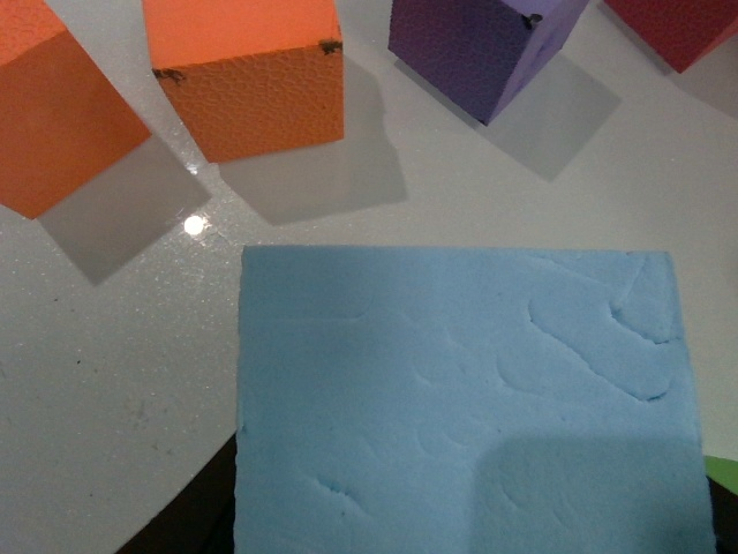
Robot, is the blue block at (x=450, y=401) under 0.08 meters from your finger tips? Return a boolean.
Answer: true
